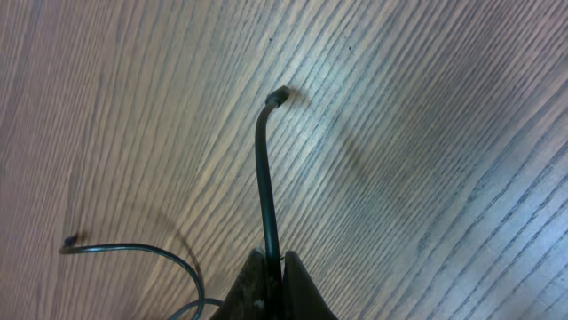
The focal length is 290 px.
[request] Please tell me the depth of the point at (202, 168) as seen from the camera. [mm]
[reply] I'd estimate 231 mm.
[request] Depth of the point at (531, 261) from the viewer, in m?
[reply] Roughly 0.176 m from the viewpoint.
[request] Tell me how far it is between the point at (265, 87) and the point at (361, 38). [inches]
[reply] Somewhere around 2.8 in.
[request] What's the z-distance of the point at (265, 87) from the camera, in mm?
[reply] It's roughly 203 mm from the lens.
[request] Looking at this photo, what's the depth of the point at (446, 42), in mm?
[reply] 166 mm from the camera.
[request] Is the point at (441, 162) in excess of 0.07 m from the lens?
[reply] yes
